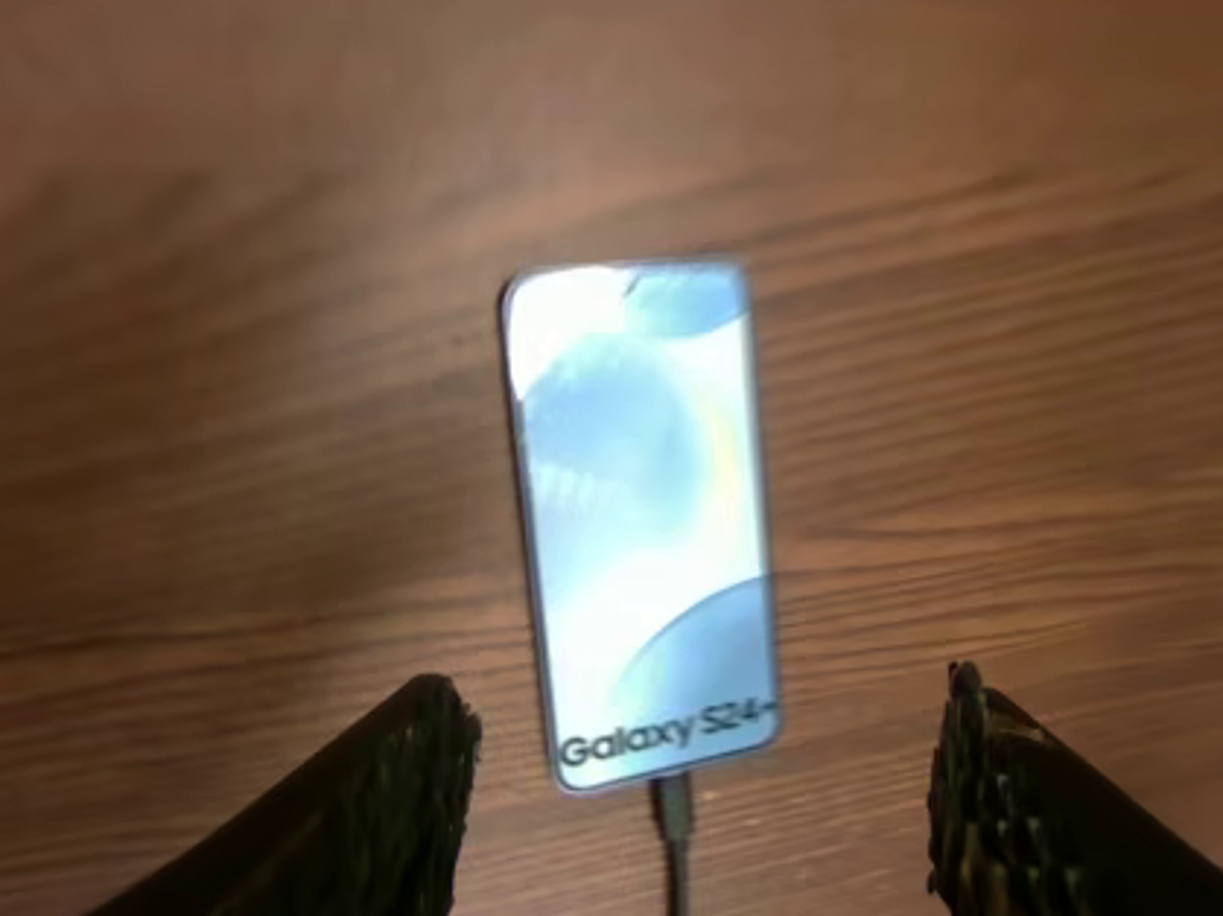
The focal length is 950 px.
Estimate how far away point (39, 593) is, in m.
0.24
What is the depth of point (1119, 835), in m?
0.06
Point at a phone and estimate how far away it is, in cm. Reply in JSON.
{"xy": [631, 377], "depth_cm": 28.6}
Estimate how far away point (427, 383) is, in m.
0.27
